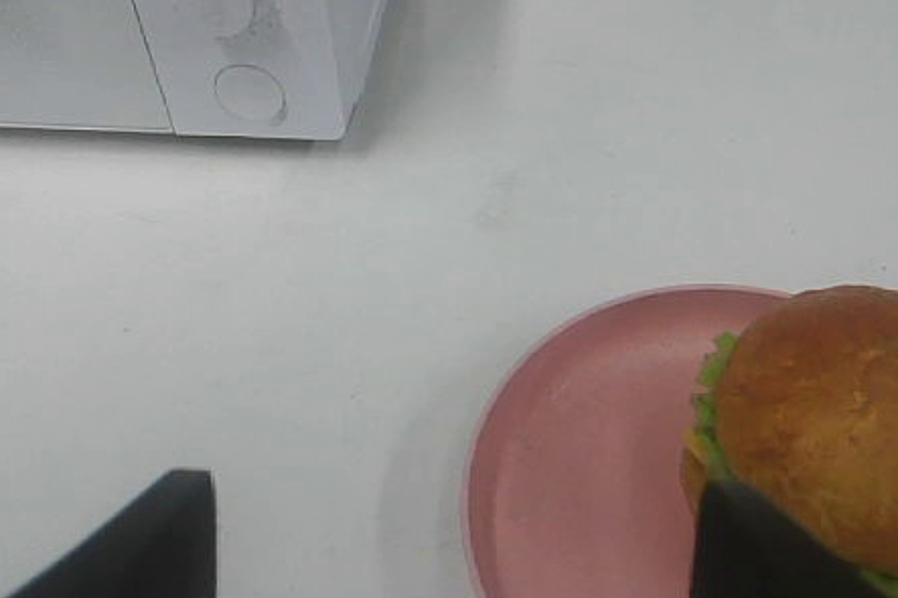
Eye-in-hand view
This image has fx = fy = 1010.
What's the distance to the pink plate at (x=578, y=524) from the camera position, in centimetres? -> 38.9 cm
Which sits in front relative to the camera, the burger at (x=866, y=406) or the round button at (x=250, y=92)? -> the burger
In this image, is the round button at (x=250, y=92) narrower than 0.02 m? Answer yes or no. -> no
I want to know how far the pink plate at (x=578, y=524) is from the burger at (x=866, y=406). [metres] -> 0.126 m
